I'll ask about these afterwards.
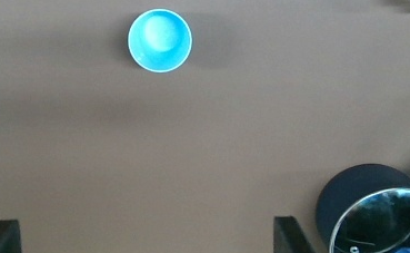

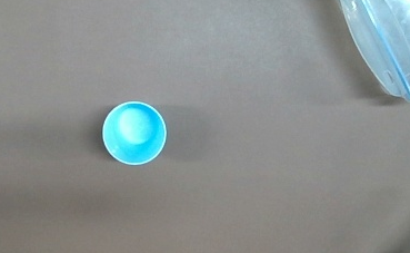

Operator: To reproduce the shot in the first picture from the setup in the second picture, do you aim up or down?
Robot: Down.
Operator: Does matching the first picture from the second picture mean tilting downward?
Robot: Yes.
